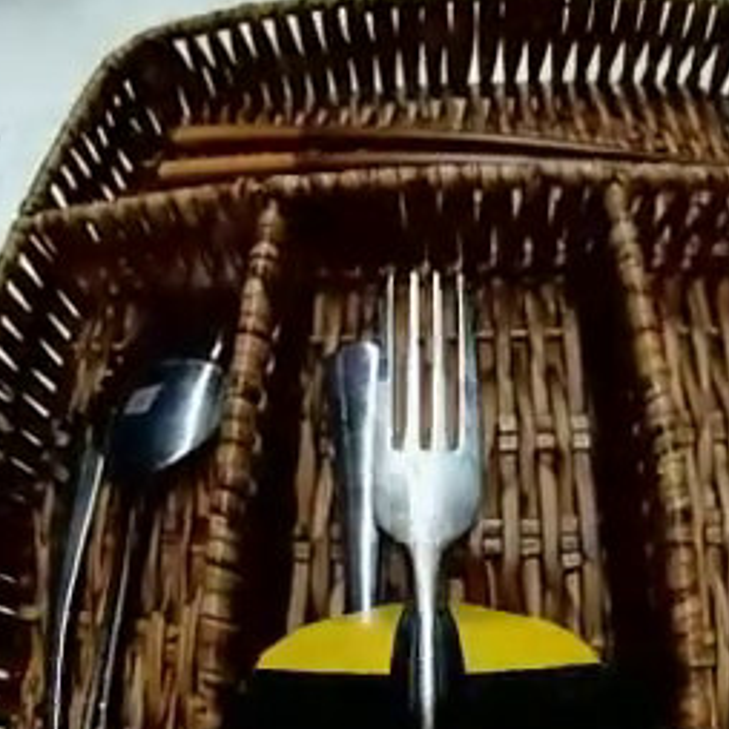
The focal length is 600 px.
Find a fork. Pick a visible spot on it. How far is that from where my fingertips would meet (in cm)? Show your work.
Where the fingertips would meet: pixel (387, 582), depth ~ 12.4 cm
Fork: pixel (423, 492), depth ~ 13.4 cm
Ahead = object depth - fingertip depth = 13.4 - 12.4 = 1.0 cm
Right of the fingertips ~ 0.8 cm
Down from the fingertips ~ -1.8 cm
Straight-line distance = sqrt(ahead**2 + right**2 + down**2) = sqrt(1.0**2 + 0.8**2 + (-1.8)**2) = 2.2 cm
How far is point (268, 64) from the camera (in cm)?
21.1
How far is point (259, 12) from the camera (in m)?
0.194
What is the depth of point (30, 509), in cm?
14.7
